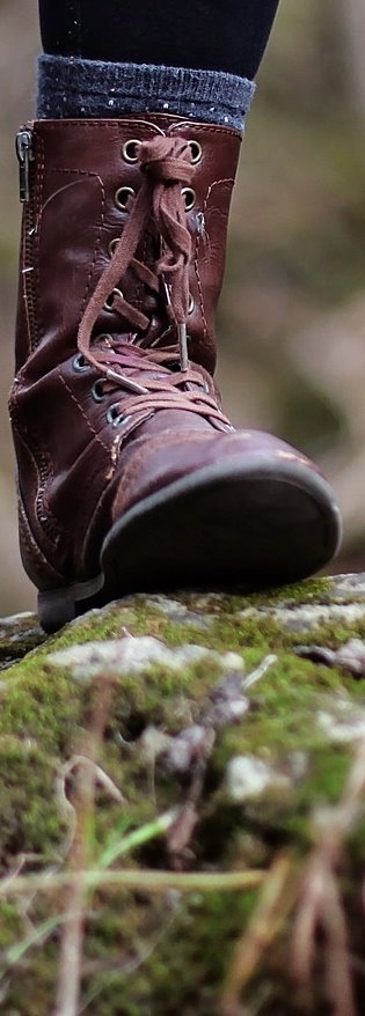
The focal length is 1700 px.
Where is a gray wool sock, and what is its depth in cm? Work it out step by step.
Position in the image: (139, 90)
Edge pixels: (39, 86), (250, 97)
Size in the image = sqrt((250 - 39)^2 + (97 - 86)^2) = 211 px
True size: about 10.8 cm
Depth = focal length * true size / size in the image = 1700 * 10.8 / 211 = 87.0 cm
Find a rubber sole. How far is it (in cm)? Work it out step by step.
Position in the image: (212, 536)
Edge pixels: (38, 596), (333, 497)
Size in the image = sqrt((333 - 38)^2 + (596 - 497)^2) = 311 px
True size: about 13.7 cm
Depth = focal length * true size / size in the image = 1700 * 13.7 / 311 = 74.9 cm
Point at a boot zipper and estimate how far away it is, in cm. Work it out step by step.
Position in the image: (27, 228)
Edge pixels: (24, 126), (31, 348)
Size in the image = sqrt((31 - 24)^2 + (348 - 126)^2) = 222 px
True size: about 11.8 cm
Depth = focal length * true size / size in the image = 1700 * 11.8 / 222 = 90.4 cm
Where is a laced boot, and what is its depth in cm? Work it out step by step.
Position in the image: (139, 380)
Edge pixels: (97, 123), (174, 584)
Size in the image = sqrt((174 - 97)^2 + (584 - 123)^2) = 467 px
True size: about 23.9 cm
Depth = focal length * true size / size in the image = 1700 * 23.9 / 467 = 87.0 cm
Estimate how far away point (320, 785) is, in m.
0.580
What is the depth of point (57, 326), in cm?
89.3
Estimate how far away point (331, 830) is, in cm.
55.6
